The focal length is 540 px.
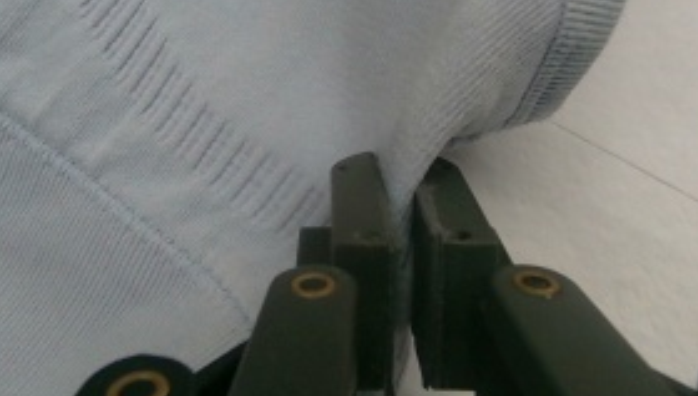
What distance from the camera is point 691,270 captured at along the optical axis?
0.125 m

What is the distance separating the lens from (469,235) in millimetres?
74

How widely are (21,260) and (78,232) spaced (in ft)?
0.058

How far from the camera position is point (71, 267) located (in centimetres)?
11.5

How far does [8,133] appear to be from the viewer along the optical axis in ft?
0.423

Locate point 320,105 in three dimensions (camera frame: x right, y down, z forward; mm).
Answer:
(-6, -19, 109)

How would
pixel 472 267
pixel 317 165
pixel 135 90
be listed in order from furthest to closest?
pixel 135 90, pixel 317 165, pixel 472 267

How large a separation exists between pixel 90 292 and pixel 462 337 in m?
0.077

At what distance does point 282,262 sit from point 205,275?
15 millimetres

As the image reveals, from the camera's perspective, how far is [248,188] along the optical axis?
108 millimetres

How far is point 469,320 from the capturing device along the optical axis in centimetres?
7.6

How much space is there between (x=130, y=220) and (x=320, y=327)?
0.066 meters

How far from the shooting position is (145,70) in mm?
126

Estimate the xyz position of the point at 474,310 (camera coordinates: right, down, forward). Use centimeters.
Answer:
(1.7, 1.5, 7.5)

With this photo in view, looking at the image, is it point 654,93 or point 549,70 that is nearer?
point 549,70

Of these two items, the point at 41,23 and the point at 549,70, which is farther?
the point at 41,23

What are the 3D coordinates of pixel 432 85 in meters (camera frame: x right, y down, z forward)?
(0.013, -0.017, 0.083)

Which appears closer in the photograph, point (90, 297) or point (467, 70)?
point (467, 70)

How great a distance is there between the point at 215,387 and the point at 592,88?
0.121 meters

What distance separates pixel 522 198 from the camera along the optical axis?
0.135m

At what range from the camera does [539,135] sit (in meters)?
0.139

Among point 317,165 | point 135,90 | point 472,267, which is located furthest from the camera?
point 135,90
